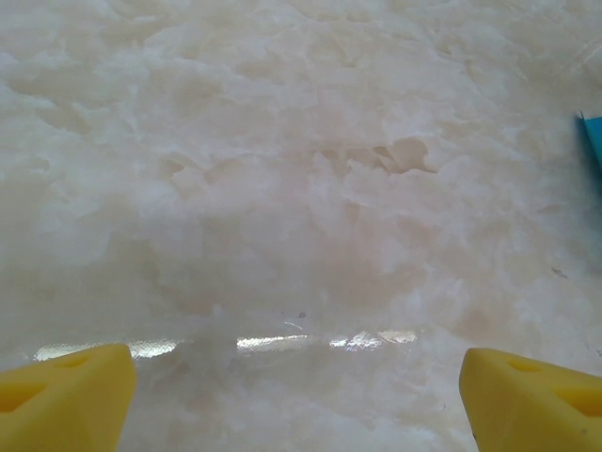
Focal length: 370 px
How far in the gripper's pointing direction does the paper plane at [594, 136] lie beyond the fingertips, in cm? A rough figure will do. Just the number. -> 21
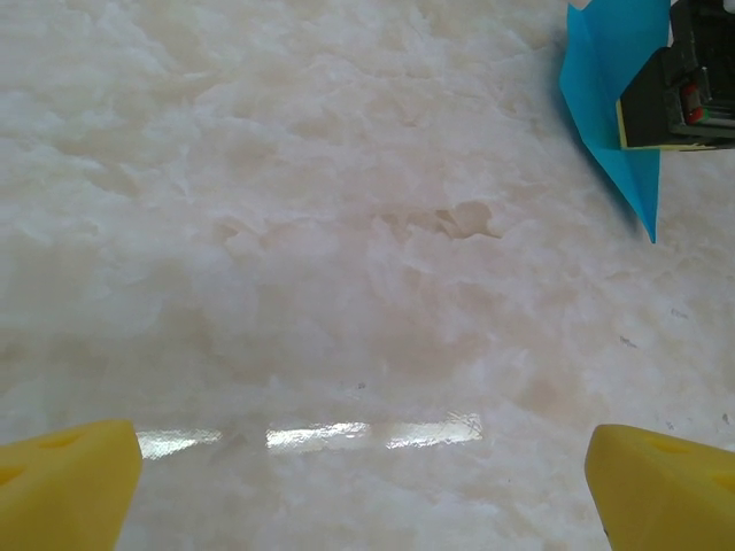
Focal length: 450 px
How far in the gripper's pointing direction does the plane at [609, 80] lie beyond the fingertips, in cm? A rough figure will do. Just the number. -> 28
